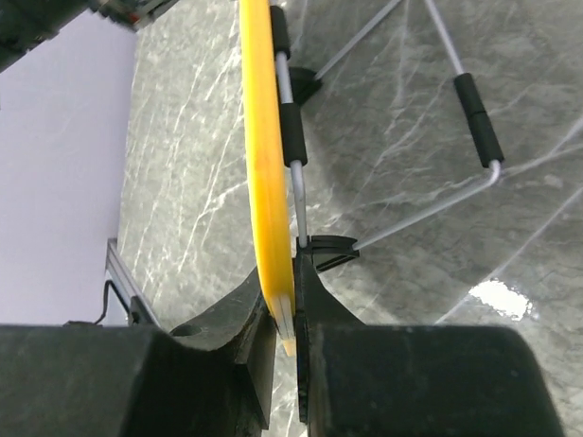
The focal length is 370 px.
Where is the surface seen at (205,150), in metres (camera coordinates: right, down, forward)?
(-0.106, -0.084, 0.466)

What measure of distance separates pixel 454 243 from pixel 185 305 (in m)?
0.409

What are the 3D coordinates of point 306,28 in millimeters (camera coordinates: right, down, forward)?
(13, -164, 319)

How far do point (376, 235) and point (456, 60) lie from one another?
12.5 centimetres

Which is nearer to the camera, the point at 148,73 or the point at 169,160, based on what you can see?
the point at 169,160

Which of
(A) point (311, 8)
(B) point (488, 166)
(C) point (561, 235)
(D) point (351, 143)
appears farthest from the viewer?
(A) point (311, 8)

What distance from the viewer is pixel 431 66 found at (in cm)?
23.1

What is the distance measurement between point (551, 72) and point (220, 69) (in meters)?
0.344

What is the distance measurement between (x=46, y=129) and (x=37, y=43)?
0.518m

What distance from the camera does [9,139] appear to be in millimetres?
644

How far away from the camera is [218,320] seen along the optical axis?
0.267ft

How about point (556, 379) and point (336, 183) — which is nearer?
point (556, 379)

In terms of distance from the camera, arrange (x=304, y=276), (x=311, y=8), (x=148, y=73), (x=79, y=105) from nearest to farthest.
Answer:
(x=304, y=276) → (x=311, y=8) → (x=148, y=73) → (x=79, y=105)

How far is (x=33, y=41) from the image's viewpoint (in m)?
0.226

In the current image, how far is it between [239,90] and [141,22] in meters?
0.165

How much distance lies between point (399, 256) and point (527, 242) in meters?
0.080

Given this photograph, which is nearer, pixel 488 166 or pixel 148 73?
pixel 488 166

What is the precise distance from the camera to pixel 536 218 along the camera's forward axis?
0.188 metres

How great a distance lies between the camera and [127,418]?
3.0 cm

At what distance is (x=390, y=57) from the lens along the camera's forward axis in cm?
25.3

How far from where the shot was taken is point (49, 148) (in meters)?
0.680

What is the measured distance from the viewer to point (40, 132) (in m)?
0.663

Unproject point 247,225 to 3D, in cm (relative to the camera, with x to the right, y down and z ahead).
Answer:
(-4.7, 0.8, 39.8)
